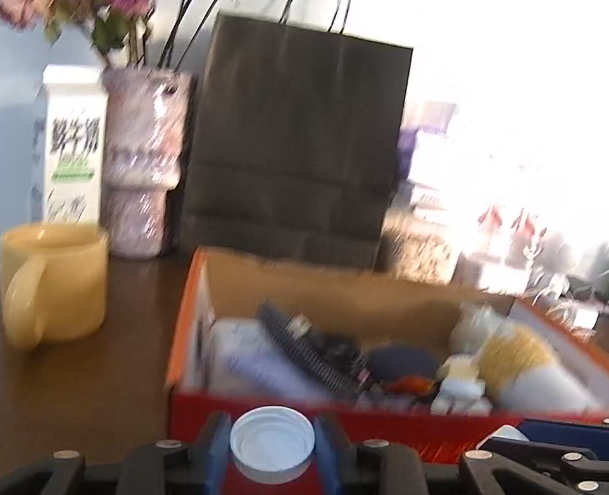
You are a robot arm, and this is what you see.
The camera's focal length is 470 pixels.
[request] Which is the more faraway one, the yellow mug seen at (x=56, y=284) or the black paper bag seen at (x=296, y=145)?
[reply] It would be the black paper bag.
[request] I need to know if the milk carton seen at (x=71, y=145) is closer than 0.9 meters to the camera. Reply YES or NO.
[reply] YES
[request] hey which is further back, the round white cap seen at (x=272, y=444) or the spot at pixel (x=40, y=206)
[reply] I'd go with the spot at pixel (x=40, y=206).
